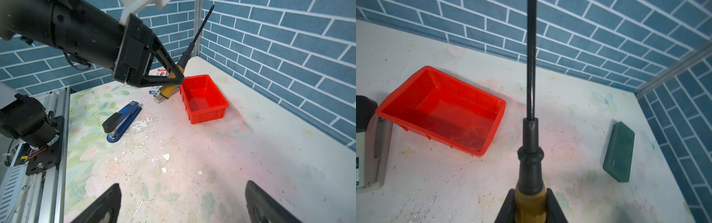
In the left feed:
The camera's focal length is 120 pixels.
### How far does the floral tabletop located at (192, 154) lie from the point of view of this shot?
35.7 cm.

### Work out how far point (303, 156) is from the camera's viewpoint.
Point (303, 156) sits about 34.7 cm away.

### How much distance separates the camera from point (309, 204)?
It's 27.3 cm away.

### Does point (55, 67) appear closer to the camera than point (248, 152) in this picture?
no

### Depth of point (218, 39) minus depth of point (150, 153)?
It's 30.5 cm deeper.

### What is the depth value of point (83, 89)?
Somewhere near 64.2 cm.

